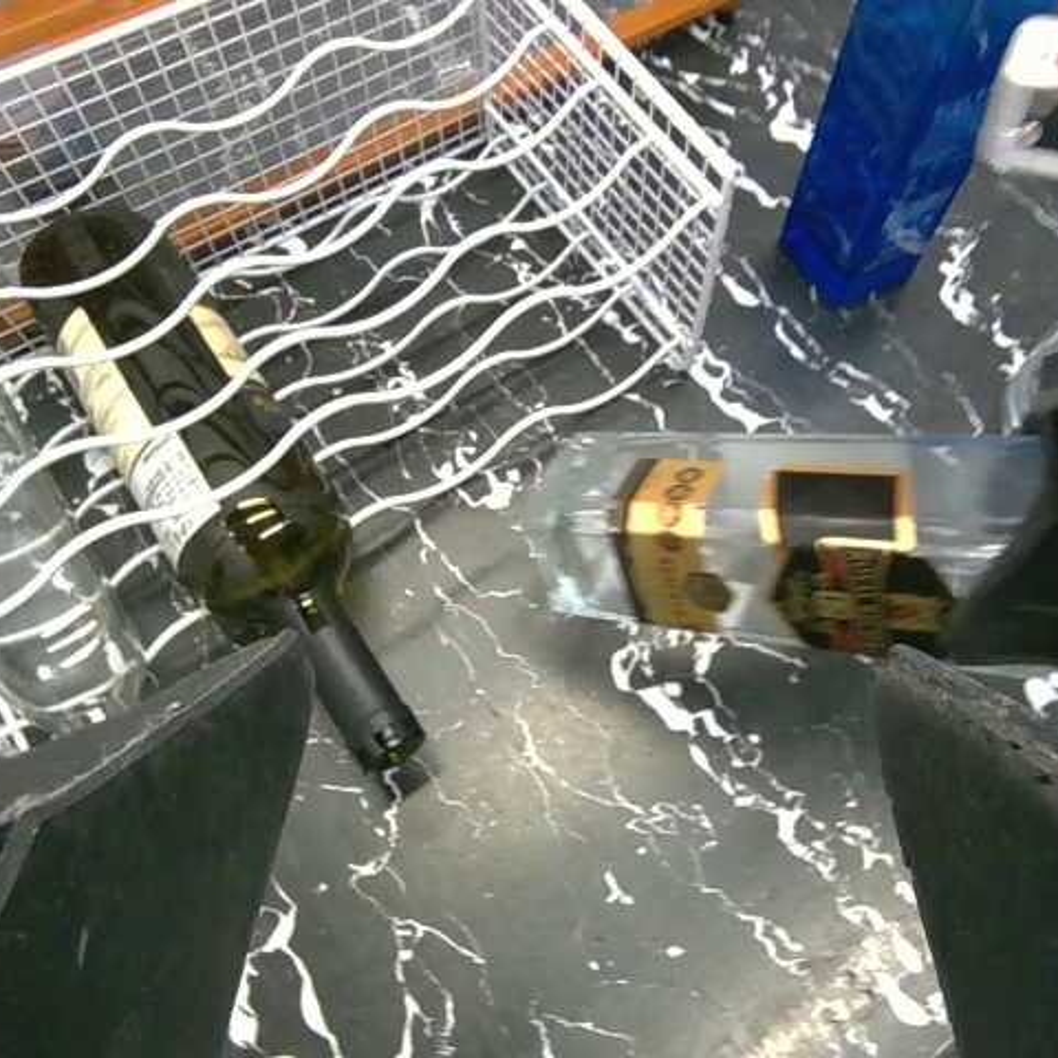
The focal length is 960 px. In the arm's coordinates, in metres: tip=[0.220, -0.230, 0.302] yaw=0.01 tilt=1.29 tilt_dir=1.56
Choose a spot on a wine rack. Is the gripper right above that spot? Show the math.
Wine rack: pixel (289, 122)
Spot straight below the gripper: (548, 845)
Gap right in the image ≈ -0.133 m
Gap up in the image ≈ 0.320 m
Image right, in the arm's axes = (cos(yaw), sin(yaw)) = (cos(0.01), sin(0.01)) = (1.000, 0.010)
Image up, in the arm's axes = (-sin(yaw), cos(yaw)) = (-0.010, 1.000)
Move = gap right * image right + gap up * image up = -0.133 * (1.000, 0.010) + 0.320 * (-0.010, 1.000) = (-0.136, 0.319) m
New position = tip + move = (0.220, -0.230) + (-0.136, 0.319) = (0.084, 0.089) m
Length of the move = sqrt((-0.136)^2 + 0.319^2) = 0.347 m
Lined up (within 0.02 m)? 0.347 >= 0.02, so no
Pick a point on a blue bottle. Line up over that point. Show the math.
Blue bottle: pixel (924, 45)
Spot straight below the gripper: (548, 845)
Gap right in the image ≈ 0.144 m
Gap up in the image ≈ 0.298 m
Image right, in the arm's axes = (cos(yaw), sin(yaw)) = (cos(0.01), sin(0.01)) = (1.000, 0.010)
Image up, in the arm's axes = (-sin(yaw), cos(yaw)) = (-0.010, 1.000)
Move = gap right * image right + gap up * image up = 0.144 * (1.000, 0.010) + 0.298 * (-0.010, 1.000) = (0.141, 0.299) m
New position = tip + move = (0.220, -0.230) + (0.141, 0.299) = (0.361, 0.069) m
Length of the move = sqrt(0.141^2 + 0.299^2) = 0.331 m
Lined up to begin with (within 0.02 m)? 0.331 >= 0.02, so no
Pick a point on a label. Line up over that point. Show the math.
Label: pixel (677, 594)
Spot straight below the gripper: (548, 845)
Gap right in the image ≈ 0.044 m
Gap up in the image ≈ 0.080 m
Image right, in the arm's axes = (cos(yaw), sin(yaw)) = (cos(0.01), sin(0.01)) = (1.000, 0.010)
Image up, in the arm's axes = (-sin(yaw), cos(yaw)) = (-0.010, 1.000)
Move = gap right * image right + gap up * image up = 0.044 * (1.000, 0.010) + 0.080 * (-0.010, 1.000) = (0.043, 0.080) m
New position = tip + move = (0.220, -0.230) + (0.043, 0.080) = (0.263, -0.150) m
Length of the move = sqrt(0.043^2 + 0.080^2) = 0.091 m
Lined up to begin with (within 0.02 m)? 0.091 >= 0.02, so no
